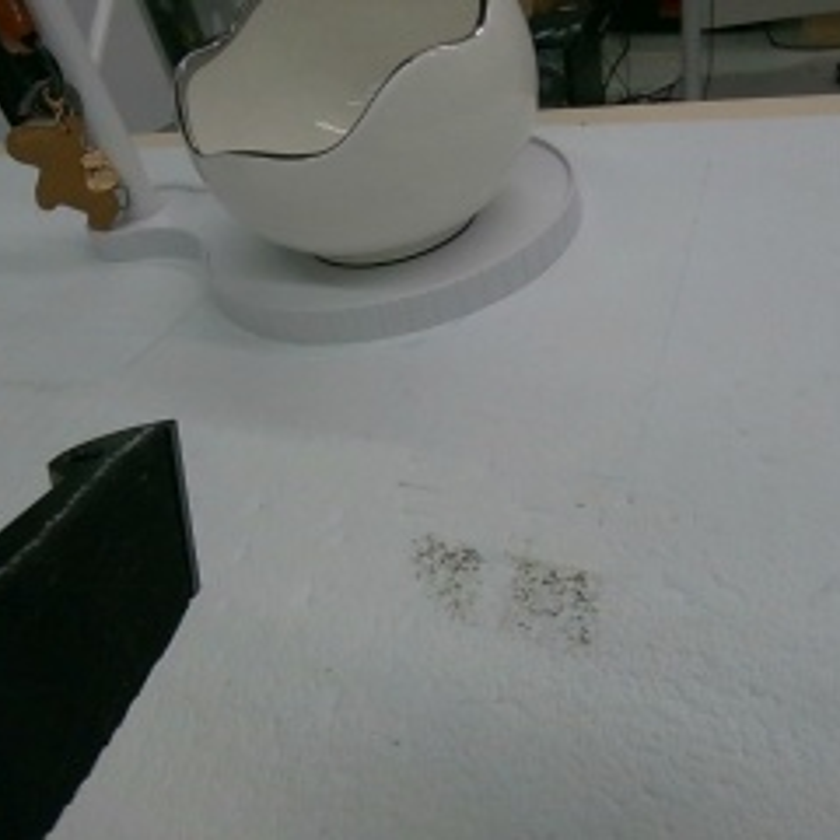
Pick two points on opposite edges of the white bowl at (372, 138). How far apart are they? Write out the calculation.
Physical size ≈ 12.8 cm
Edge pixels: (183, 131), (530, 131)
Apparent size = 530 - 183 = 347 px
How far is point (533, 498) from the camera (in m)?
0.210
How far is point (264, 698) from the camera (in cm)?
17.7
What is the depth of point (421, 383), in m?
0.259
